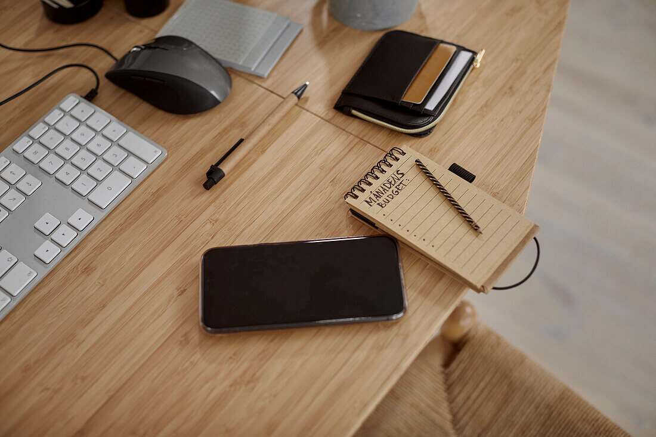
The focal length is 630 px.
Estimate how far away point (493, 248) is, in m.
0.451
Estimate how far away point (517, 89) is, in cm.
54.4
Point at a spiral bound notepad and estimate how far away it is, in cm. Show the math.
Pixel: (440, 220)
Edge pixels: (362, 176), (516, 256)
Span in the image = √((516 - 362)² + (256 - 176)²) = 174 px
Actual span ≈ 12.8 cm
Distance = focal length · actual span / span in the image = 630 · 12.8 / 174 = 46.3 cm
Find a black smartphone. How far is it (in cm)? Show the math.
Pixel: (300, 285)
Edge pixels: (200, 293), (401, 277)
Span in the image = √((401 - 200)² + (293 - 277)²) = 202 px
Actual span ≈ 14.4 cm
Distance = focal length · actual span / span in the image = 630 · 14.4 / 202 = 44.9 cm
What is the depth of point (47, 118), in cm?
52.6
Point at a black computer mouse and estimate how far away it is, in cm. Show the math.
Pixel: (172, 76)
Edge pixels: (114, 65), (231, 86)
Span in the image = √((231 - 114)² + (86 - 65)²) = 119 px
Actual span ≈ 10.0 cm
Distance = focal length · actual span / span in the image = 630 · 10.0 / 119 = 52.9 cm
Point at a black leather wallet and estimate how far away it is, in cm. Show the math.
Pixel: (407, 83)
Edge pixels: (340, 110), (484, 51)
Span in the image = √((484 - 340)² + (110 - 51)²) = 156 px
Actual span ≈ 13.1 cm
Distance = focal length · actual span / span in the image = 630 · 13.1 / 156 = 52.9 cm
